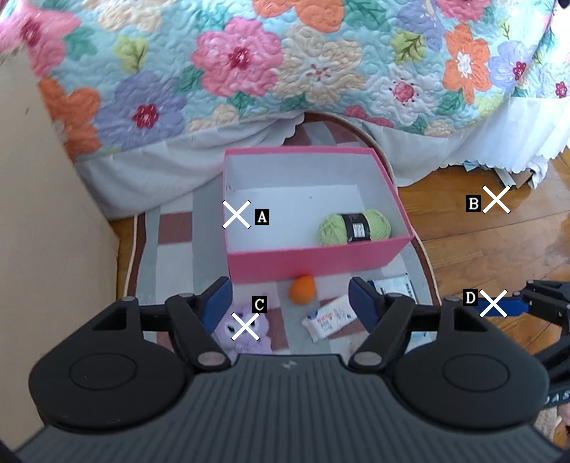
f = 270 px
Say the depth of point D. About 7.0 inches
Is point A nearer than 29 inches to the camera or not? Yes
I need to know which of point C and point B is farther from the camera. Point B
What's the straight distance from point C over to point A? About 8.8 inches
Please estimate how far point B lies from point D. About 28.0 inches
